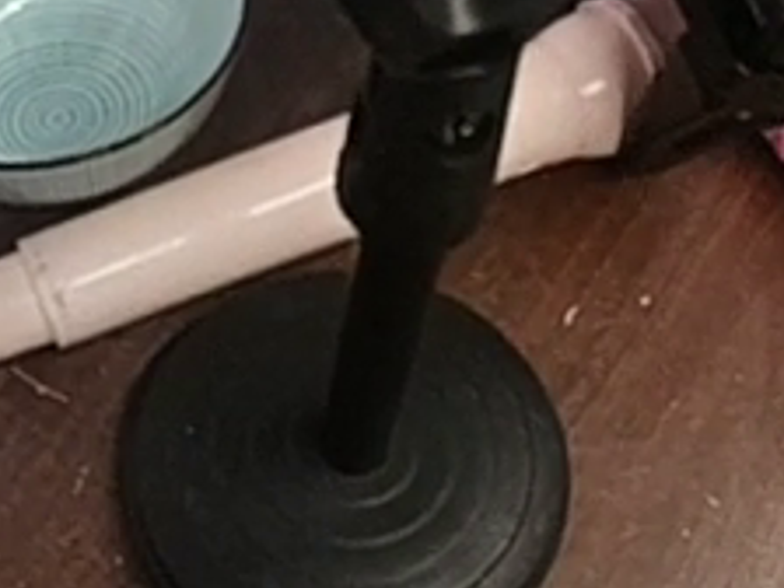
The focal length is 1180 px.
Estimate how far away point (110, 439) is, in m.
0.298
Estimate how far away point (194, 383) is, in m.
0.296
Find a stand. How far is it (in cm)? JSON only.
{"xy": [341, 449], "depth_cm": 27.0}
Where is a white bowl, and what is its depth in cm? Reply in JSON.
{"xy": [40, 33], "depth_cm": 34.2}
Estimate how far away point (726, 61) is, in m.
0.266
